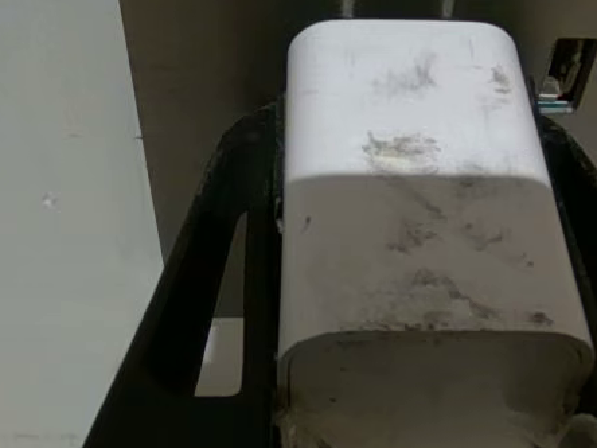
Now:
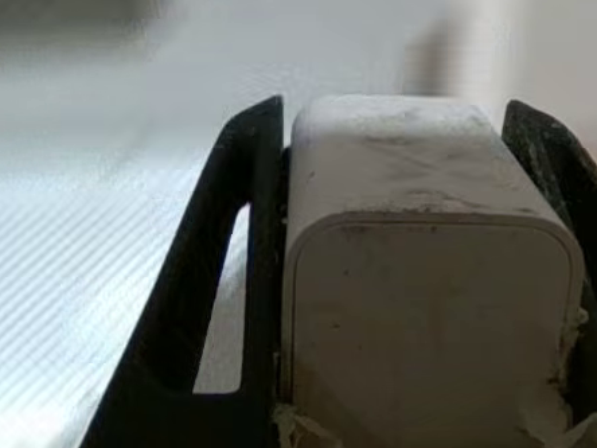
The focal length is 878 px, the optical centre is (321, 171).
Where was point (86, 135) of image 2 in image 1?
hidden
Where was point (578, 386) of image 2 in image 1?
on the gripper
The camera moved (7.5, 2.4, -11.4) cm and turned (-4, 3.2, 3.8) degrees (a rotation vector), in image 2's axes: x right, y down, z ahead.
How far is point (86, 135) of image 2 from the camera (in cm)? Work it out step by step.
In image 1: hidden, so can't triangulate
Estimated depth ≈ 32.2 cm
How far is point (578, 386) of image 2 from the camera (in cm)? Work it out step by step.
In image 1: it moves with the camera, so can't triangulate
Estimated depth ≈ 9.3 cm
